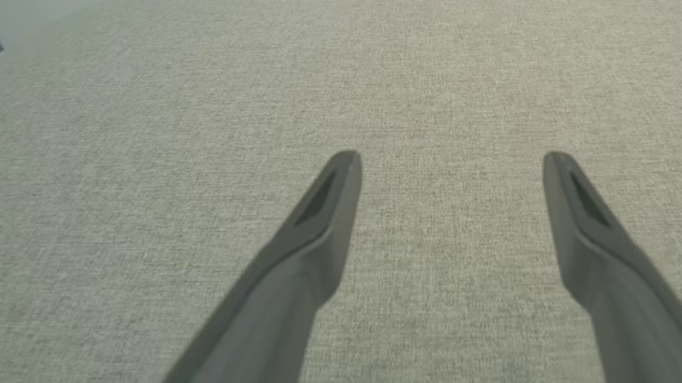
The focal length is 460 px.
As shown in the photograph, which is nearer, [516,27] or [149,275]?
[149,275]

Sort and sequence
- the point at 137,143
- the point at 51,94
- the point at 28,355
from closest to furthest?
1. the point at 28,355
2. the point at 137,143
3. the point at 51,94

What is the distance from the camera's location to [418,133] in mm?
229

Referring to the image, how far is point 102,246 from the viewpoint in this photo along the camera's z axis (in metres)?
0.22

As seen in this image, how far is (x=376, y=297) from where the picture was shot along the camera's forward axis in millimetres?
175

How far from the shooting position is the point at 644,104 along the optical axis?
0.21m

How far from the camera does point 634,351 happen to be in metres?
0.06

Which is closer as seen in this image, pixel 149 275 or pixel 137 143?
pixel 149 275

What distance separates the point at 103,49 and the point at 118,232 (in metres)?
0.20

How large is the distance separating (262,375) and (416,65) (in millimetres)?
232

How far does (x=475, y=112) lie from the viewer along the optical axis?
231 mm

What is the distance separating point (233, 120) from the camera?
0.26 meters

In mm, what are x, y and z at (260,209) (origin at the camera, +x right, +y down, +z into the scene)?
(-34, 7, 213)

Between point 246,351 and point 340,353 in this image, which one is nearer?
point 246,351

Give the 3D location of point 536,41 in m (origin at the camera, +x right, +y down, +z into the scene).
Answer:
(0.127, -0.098, 0.273)

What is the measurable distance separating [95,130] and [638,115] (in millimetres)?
294

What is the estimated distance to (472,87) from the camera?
0.809 feet

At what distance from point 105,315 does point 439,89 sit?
18.4cm

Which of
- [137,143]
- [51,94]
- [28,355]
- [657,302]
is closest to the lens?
[657,302]

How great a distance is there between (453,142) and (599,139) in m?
0.07

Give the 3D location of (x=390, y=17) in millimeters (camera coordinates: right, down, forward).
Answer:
(36, -129, 325)

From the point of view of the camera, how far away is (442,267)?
0.581 ft

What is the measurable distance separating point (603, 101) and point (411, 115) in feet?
0.35
